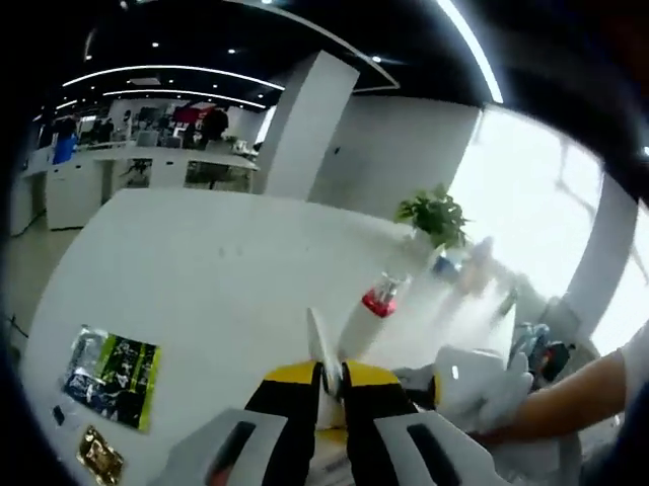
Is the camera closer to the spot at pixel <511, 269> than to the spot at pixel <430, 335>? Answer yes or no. No
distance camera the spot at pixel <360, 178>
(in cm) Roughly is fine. 286 cm
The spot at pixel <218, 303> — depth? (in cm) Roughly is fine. 31 cm
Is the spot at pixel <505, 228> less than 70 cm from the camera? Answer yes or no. No
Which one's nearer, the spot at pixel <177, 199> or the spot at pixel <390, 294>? The spot at pixel <390, 294>
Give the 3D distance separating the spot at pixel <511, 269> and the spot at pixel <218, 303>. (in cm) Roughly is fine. 234 cm
